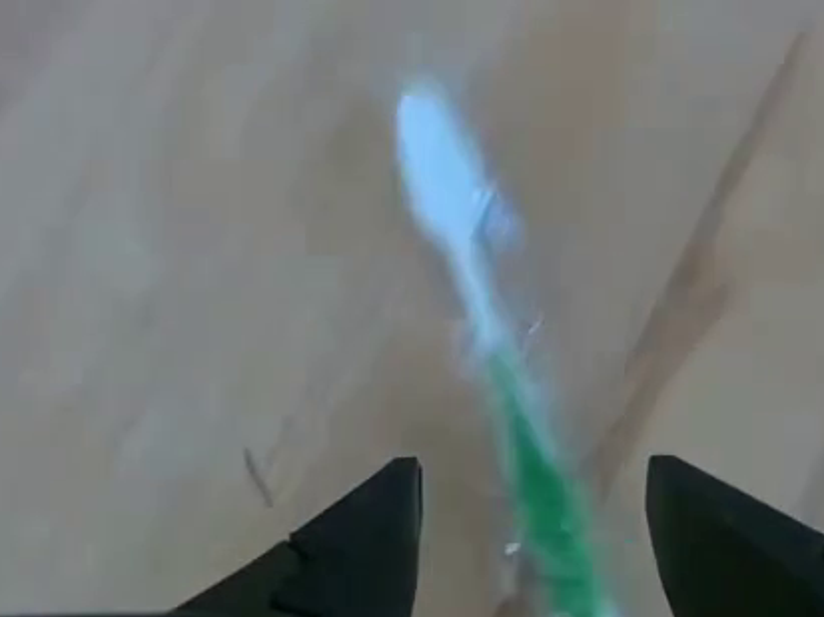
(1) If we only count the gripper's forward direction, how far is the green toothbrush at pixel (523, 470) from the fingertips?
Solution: 24 mm along the approach axis.
